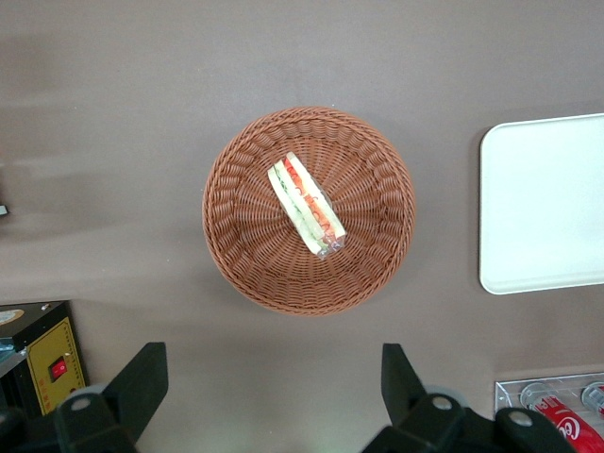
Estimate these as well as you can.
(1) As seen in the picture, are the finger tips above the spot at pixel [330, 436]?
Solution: yes
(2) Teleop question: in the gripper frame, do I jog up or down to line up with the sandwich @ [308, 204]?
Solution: up
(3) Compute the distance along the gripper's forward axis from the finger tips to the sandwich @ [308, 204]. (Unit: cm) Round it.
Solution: 30
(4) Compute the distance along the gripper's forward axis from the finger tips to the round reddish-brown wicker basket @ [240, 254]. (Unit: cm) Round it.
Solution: 38
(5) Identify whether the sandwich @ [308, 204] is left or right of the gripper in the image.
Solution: right
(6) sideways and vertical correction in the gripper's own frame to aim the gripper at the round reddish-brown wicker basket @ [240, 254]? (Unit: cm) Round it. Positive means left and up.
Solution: [+8, -5]
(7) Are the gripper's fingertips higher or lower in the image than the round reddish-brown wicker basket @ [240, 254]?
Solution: lower
